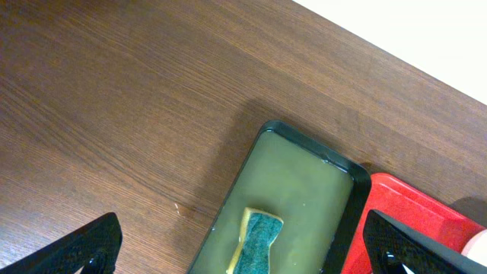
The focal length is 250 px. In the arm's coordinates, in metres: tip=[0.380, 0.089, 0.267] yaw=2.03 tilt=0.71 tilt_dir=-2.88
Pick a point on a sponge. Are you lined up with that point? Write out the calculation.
Sponge: at (261, 227)
Spot straight below the gripper: (212, 204)
Offset right in the picture ≈ 0.067 m
Offset up in the picture ≈ -0.030 m
Picture right, in the arm's axes = (cos(yaw), sin(yaw)) = (cos(2.03), sin(2.03)) = (-0.443, 0.896)
Picture up, in the arm's axes = (-sin(yaw), cos(yaw)) = (-0.896, -0.443)
Move = offset right × picture right + offset up × picture up = 0.067 × (-0.443, 0.896) + (-0.030) × (-0.896, -0.443) = (-0.003, 0.073) m
New position = tip + move = (0.380, 0.089) + (-0.003, 0.073) = (0.377, 0.162) m
Distance to move = √((-0.003)² + 0.073²) = 0.073 m
Lined up (within 0.02 m)? 0.073 ≥ 0.02, so no
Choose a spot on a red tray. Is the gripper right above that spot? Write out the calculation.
Red tray: at (394, 198)
Spot straight below the gripper: (212, 204)
Offset right in the picture ≈ 0.302 m
Offset up in the picture ≈ 0.010 m
Picture right, in the arm's axes = (cos(yaw), sin(yaw)) = (cos(2.03), sin(2.03)) = (-0.443, 0.896)
Picture up, in the arm's axes = (-sin(yaw), cos(yaw)) = (-0.896, -0.443)
Move = offset right × picture right + offset up × picture up = 0.302 × (-0.443, 0.896) + 0.010 × (-0.896, -0.443) = (-0.143, 0.266) m
New position = tip + move = (0.380, 0.089) + (-0.143, 0.266) = (0.237, 0.355) m
Distance to move = √((-0.143)² + 0.266²) = 0.302 m
Lined up (within 0.02 m)? 0.302 ≥ 0.02, so no
